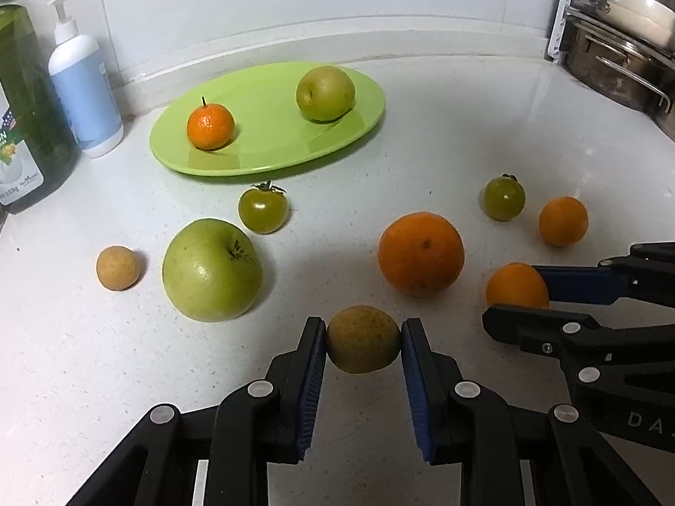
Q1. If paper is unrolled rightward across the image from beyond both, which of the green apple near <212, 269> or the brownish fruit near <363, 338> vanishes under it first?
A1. the green apple

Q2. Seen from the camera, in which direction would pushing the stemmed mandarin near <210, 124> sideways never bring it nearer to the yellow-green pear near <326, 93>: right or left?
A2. left

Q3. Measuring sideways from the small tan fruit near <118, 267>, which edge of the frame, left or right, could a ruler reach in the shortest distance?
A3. left

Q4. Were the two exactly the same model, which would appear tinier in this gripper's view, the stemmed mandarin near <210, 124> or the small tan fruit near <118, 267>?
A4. the stemmed mandarin

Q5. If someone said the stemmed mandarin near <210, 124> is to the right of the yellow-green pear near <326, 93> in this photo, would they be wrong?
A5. yes

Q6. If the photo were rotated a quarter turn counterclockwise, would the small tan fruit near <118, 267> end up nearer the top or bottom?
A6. bottom

